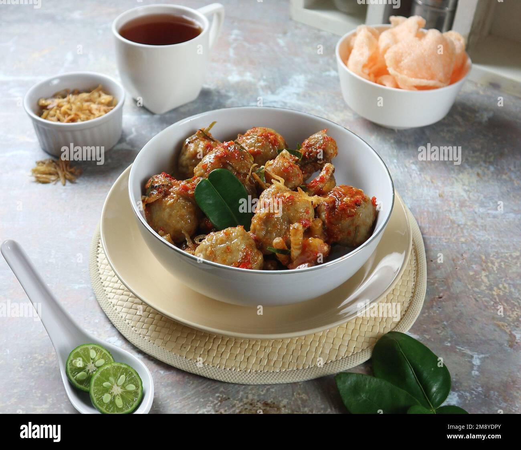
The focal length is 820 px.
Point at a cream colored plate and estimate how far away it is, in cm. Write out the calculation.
Position in the image: (233, 315)
Endpoints: (110, 265), (383, 294)
Size in pixels = sqrt((383 - 110)**2 + (294 - 265)**2) = 275 px
Real size ~ 18.7 cm
Depth = focal length * real size / size in pixels = 820 * 18.7 / 275 = 55.8 cm
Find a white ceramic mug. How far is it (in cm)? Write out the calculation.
Position in the image: (169, 61)
Endpoints: (132, 95), (219, 3)
Size in pixels = sqrt((219 - 132)**2 + (95 - 3)**2) = 127 px
Real size ~ 12.0 cm
Depth = focal length * real size / size in pixels = 820 * 12.0 / 127 = 77.5 cm
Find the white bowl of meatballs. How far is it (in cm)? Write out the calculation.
Position in the image: (279, 196)
Endpoints: (130, 196), (391, 210)
Size in pixels = sqrt((391 - 130)**2 + (210 - 196)**2) = 261 px
Real size ~ 18.0 cm
Depth = focal length * real size / size in pixels = 820 * 18.0 / 261 = 56.6 cm
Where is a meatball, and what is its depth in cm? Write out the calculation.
Position in the image: (279, 215)
Endpoints: (255, 239), (303, 192)
Size in pixels = sqrt((303 - 255)**2 + (239 - 192)**2) = 67 px
Real size ~ 4.4 cm
Depth = focal length * real size / size in pixels = 820 * 4.4 / 67 = 53.9 cm
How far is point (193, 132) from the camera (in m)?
0.621
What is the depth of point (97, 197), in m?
0.696
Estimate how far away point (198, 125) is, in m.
0.621
